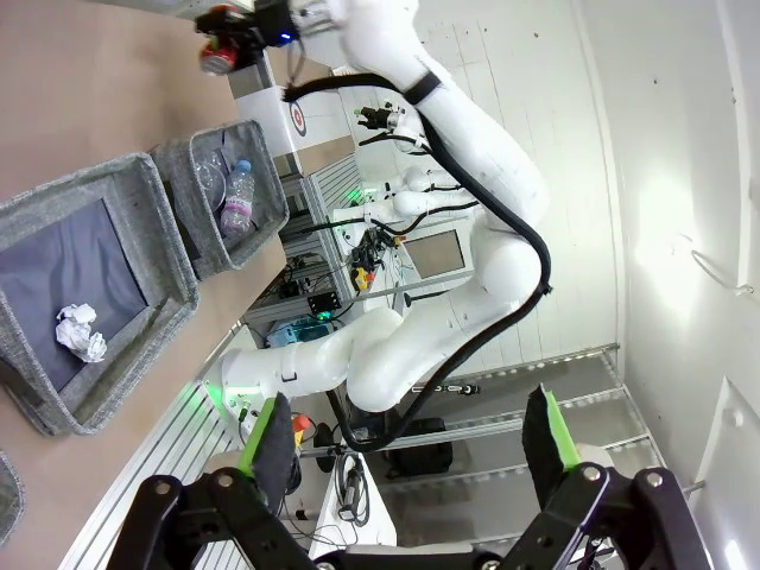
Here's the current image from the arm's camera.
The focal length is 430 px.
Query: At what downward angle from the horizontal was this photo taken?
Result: about 12°
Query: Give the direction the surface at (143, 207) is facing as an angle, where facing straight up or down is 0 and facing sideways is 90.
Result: about 87°
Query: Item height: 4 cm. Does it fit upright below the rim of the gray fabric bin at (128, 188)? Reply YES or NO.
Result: YES
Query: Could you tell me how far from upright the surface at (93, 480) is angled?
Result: about 90°
